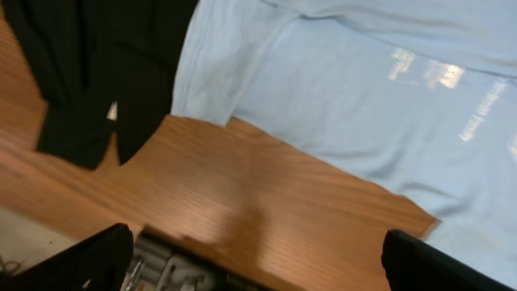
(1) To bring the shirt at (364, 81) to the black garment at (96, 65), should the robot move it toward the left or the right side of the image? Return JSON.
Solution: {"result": "left"}
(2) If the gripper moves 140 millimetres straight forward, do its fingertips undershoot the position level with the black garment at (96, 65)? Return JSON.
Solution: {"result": true}
